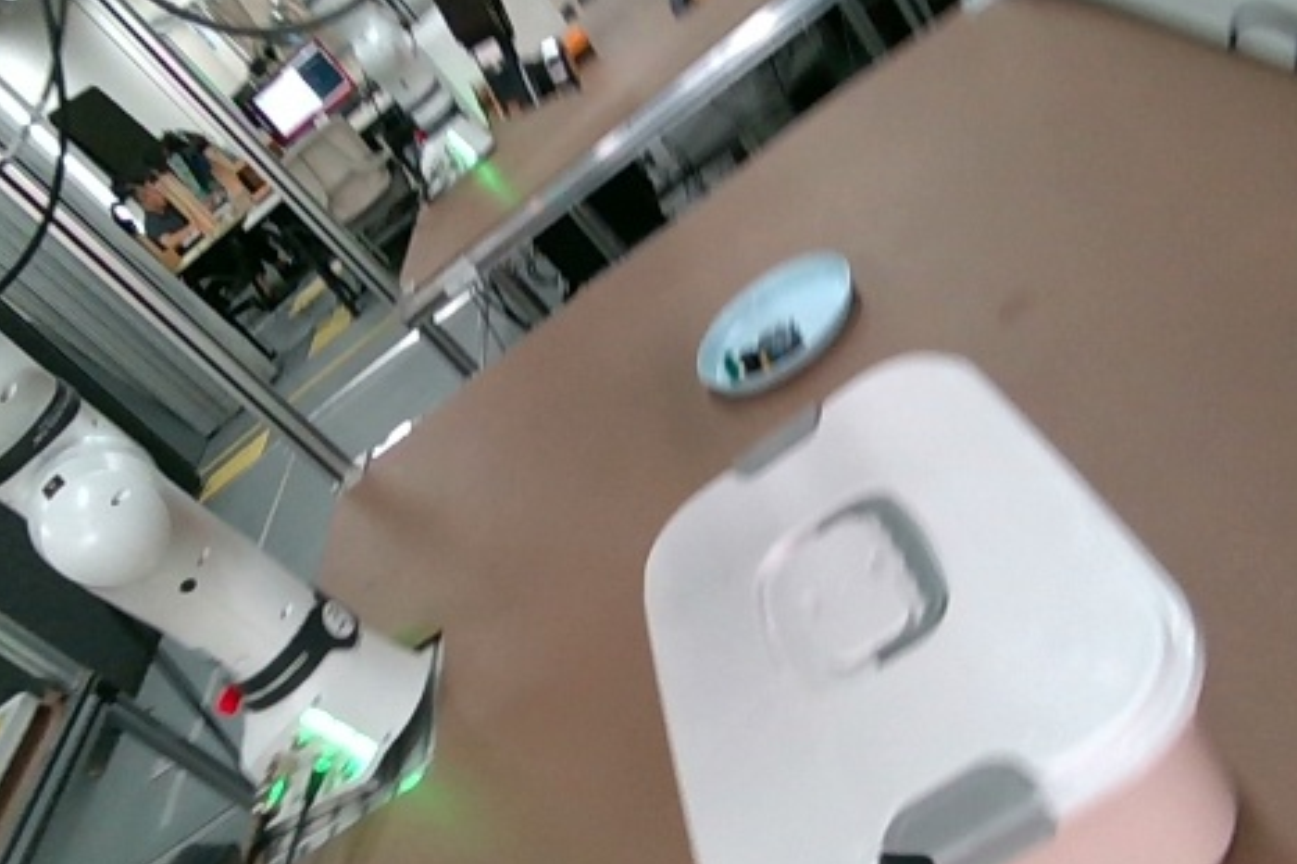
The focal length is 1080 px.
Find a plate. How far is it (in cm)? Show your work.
Pixel: (784, 320)
Edge pixels: (701, 382), (851, 272)
Size in the image = √((851 - 701)² + (382 - 272)²) = 186 px
Actual size ≈ 18.7 cm
Depth = focal length · actual size / size in the image = 1080 · 18.7 / 186 = 108.6 cm
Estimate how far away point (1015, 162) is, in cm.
105.3
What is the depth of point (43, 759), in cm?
166.9
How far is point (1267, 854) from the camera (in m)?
0.487
